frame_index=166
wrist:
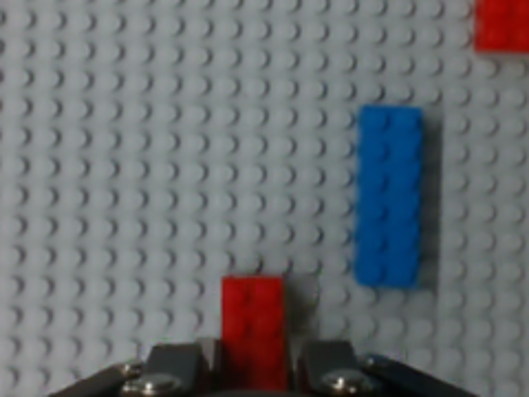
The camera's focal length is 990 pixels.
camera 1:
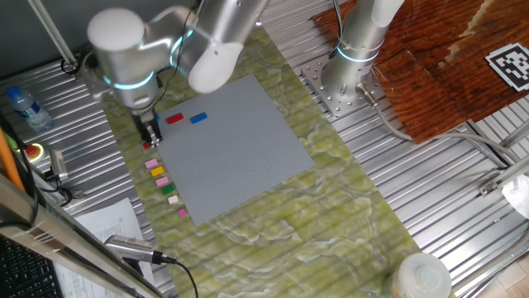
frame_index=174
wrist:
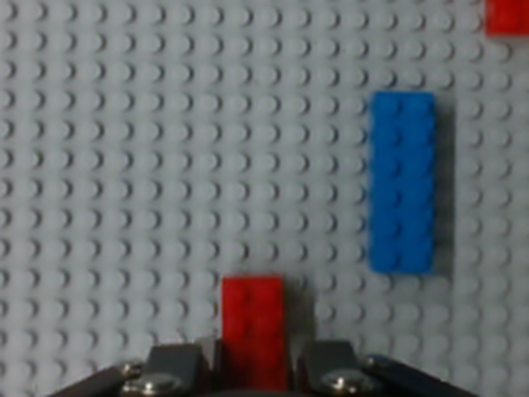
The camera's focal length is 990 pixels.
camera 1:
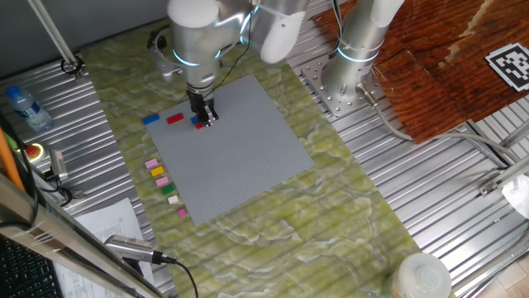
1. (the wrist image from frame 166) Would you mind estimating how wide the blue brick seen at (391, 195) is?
1.7 centimeters
